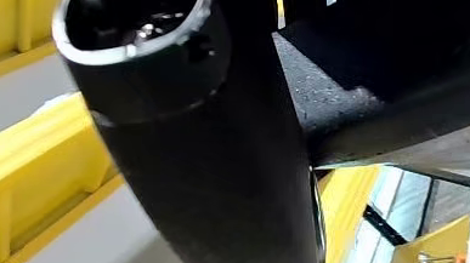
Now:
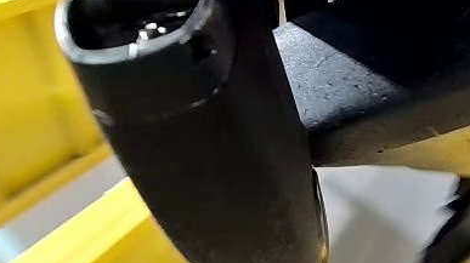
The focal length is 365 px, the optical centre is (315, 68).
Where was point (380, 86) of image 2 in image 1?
moved
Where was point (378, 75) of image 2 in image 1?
moved
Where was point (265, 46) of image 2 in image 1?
on the gripper
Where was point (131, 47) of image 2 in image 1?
on the gripper
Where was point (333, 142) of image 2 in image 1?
on the gripper
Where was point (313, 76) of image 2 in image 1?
moved
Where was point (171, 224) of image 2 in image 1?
on the gripper
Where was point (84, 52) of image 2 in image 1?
on the gripper
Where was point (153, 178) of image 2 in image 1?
on the gripper
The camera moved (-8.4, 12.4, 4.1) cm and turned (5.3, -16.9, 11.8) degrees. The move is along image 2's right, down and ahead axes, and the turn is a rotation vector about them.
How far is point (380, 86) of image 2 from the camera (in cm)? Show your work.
In image 1: it moved, so can't triangulate
Estimated depth ≈ 8.1 cm
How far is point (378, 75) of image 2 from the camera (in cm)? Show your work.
In image 1: it moved, so can't triangulate
Estimated depth ≈ 8.2 cm
